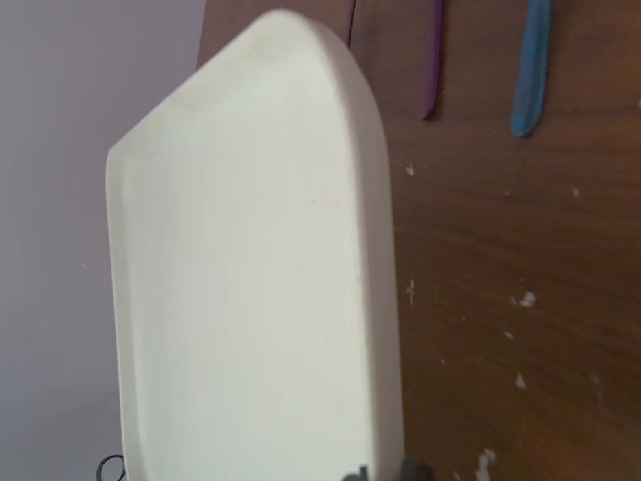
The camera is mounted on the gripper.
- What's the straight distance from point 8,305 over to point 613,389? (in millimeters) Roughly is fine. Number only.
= 653
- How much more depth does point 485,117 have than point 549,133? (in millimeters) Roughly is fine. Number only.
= 23
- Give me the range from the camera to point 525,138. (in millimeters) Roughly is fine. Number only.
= 144
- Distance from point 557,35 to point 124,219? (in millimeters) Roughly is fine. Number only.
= 250
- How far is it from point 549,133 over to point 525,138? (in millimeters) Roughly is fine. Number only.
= 9
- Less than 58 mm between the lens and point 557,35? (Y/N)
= N.
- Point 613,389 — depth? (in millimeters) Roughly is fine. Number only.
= 114
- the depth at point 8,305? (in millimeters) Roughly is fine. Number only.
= 593
